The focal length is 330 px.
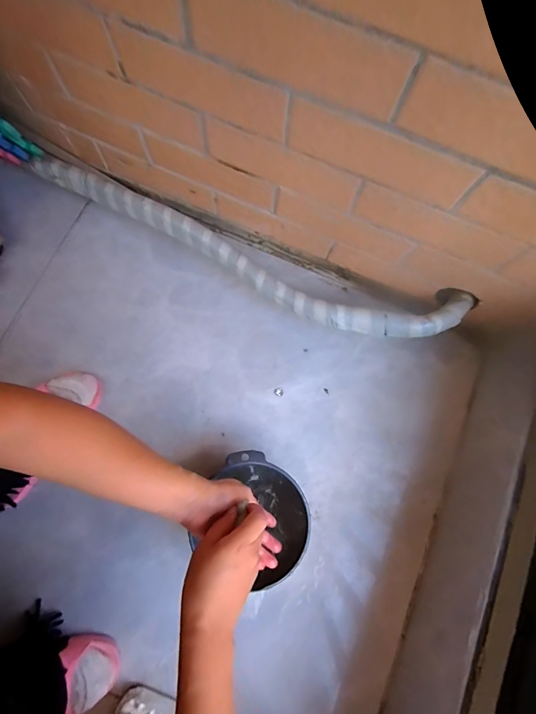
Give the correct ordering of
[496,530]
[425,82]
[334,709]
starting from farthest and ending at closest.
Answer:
[334,709]
[496,530]
[425,82]

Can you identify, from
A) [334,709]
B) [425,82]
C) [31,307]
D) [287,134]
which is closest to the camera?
[425,82]

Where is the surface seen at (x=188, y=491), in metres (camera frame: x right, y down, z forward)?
(-0.085, 0.143, 0.349)

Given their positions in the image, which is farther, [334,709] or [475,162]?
[334,709]

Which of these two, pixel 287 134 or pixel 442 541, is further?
pixel 442 541

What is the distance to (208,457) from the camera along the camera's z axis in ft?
1.741

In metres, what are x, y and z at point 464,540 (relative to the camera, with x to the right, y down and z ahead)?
(0.270, 0.253, 0.453)

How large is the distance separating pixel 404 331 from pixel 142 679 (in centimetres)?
62.2

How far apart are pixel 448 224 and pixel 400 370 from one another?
9.96 inches

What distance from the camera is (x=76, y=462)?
0.291 m

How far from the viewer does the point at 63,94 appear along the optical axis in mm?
448

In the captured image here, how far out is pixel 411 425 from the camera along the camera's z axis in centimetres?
54.8

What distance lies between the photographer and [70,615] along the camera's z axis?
1.541 feet

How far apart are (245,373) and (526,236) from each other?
41.2cm

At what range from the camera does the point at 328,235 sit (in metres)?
0.510

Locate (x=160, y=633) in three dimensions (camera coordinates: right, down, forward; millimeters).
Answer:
(-155, 398, 473)

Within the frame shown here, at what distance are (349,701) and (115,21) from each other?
35.46 inches

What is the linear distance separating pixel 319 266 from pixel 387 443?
32.8 cm

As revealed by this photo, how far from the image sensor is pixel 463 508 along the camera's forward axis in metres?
0.477

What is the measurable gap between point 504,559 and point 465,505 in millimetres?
80

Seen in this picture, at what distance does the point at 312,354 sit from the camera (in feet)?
1.868

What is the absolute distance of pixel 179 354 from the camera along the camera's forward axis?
0.561 meters

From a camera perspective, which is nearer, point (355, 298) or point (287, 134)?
point (287, 134)
